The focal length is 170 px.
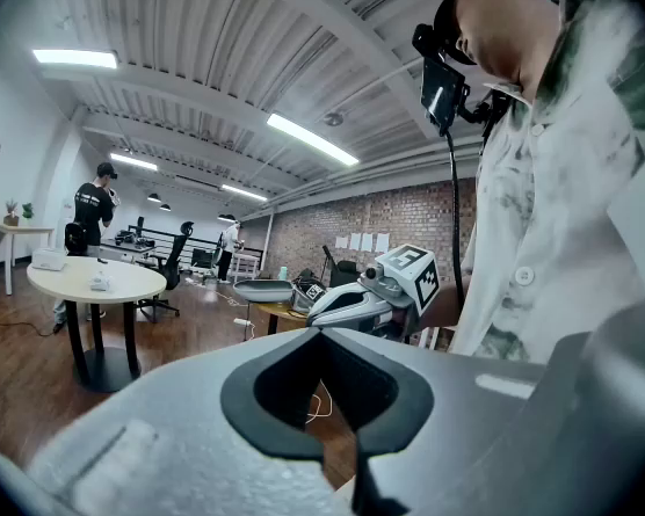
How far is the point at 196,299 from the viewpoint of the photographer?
261.2cm

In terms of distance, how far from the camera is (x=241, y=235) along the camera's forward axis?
5.490m

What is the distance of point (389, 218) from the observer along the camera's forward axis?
2.515 meters

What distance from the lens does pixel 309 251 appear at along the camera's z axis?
3991 mm

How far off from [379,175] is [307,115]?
4.467ft

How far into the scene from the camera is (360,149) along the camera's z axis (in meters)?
2.472

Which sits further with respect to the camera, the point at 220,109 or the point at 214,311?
the point at 214,311

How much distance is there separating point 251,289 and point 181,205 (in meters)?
5.522

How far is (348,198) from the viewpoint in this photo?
126.90 inches

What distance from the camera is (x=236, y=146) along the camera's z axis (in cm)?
280.5

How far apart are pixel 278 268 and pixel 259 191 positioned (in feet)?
8.105

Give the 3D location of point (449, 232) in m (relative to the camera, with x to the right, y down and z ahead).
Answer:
(1.529, -0.285, 1.841)

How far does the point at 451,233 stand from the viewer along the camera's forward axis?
1.823 meters

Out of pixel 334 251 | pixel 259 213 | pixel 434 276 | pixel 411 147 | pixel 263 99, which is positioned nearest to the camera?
pixel 434 276

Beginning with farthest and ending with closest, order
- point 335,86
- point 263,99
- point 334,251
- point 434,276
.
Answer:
point 334,251 > point 263,99 > point 335,86 > point 434,276

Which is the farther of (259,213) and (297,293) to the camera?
(259,213)

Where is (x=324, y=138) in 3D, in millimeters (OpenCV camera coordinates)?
(26, -1245, 1591)

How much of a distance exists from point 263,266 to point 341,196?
11.863 feet

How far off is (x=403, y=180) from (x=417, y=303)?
2.688m

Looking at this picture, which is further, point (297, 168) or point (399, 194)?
point (297, 168)

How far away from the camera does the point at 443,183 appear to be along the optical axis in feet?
6.233

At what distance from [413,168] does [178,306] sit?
4.038m

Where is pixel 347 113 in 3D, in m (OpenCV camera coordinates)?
(0.323, -1.777, 1.744)
